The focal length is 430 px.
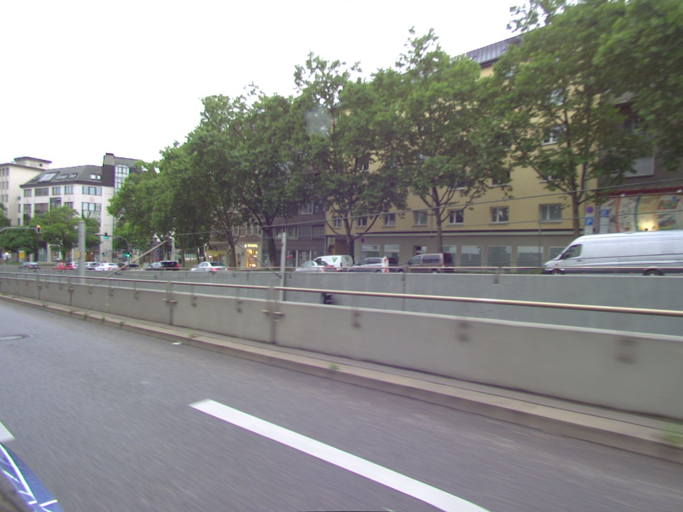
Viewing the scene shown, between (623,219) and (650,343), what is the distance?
2137cm

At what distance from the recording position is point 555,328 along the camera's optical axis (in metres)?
12.0

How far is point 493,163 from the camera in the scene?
84.1 feet

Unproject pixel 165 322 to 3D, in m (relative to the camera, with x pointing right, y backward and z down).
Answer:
(-3.79, -9.29, 1.39)

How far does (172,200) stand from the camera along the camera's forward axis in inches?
1918

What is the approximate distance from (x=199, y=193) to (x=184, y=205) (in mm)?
2461

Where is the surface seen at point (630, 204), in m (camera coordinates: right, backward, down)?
(19.25, -27.86, -3.35)

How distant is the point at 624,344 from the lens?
10.9 metres

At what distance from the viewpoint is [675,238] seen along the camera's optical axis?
19388 millimetres

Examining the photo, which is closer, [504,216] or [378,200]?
[378,200]

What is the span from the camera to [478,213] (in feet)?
117

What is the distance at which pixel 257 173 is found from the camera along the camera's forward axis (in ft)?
139

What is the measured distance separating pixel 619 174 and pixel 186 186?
3920 cm

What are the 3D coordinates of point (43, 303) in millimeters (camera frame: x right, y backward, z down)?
(-10619, -15442, 1648)

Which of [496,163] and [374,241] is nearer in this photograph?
[496,163]

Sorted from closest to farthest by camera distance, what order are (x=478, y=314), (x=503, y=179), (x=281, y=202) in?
(x=478, y=314)
(x=503, y=179)
(x=281, y=202)

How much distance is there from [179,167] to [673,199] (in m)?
41.6

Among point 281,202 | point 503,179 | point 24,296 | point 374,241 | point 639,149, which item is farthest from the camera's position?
point 374,241

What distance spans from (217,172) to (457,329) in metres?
35.8

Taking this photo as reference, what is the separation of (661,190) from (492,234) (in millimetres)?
11352

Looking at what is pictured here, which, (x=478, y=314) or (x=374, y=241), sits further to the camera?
(x=374, y=241)

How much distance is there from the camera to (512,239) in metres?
33.5

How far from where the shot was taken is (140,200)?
5983 centimetres
